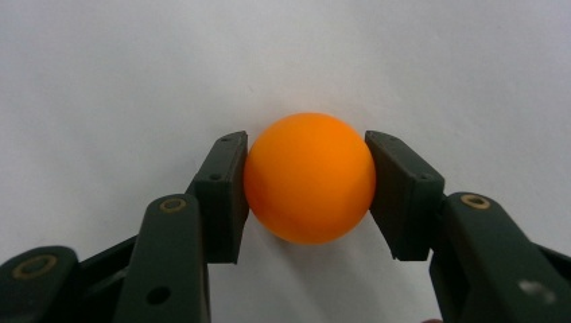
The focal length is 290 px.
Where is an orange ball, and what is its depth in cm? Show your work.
Location: (310, 166)
Edges: (309, 113), (309, 242)
Apparent size = 242 - 113 = 129 px
Actual size: about 3.9 cm
Depth = focal length * actual size / apparent size = 290 * 3.9 / 129 = 8.8 cm
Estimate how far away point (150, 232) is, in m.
0.063
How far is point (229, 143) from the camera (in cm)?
9.2
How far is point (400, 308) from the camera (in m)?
0.116
